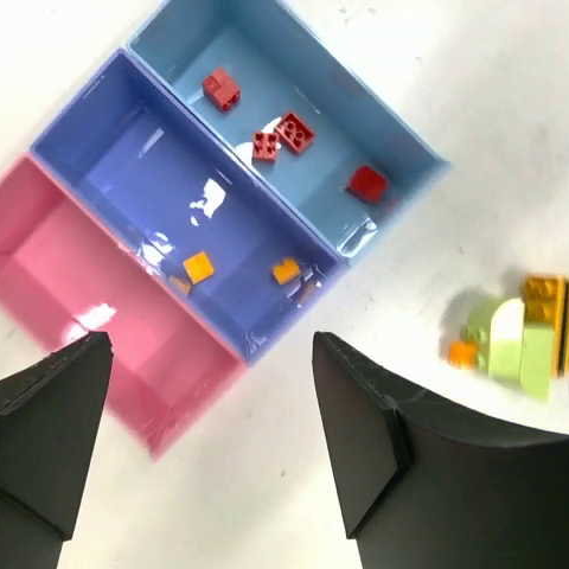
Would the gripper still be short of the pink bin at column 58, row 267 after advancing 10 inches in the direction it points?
No.

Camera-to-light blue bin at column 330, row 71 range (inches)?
10.0 inches.

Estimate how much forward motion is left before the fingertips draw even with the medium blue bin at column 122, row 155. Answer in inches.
7.3 inches.

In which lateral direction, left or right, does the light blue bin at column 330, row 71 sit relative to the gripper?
Right.

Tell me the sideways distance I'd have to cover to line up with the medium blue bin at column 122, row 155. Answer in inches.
2.5 inches to the left.

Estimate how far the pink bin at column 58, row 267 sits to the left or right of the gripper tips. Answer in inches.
4.3 inches to the left.

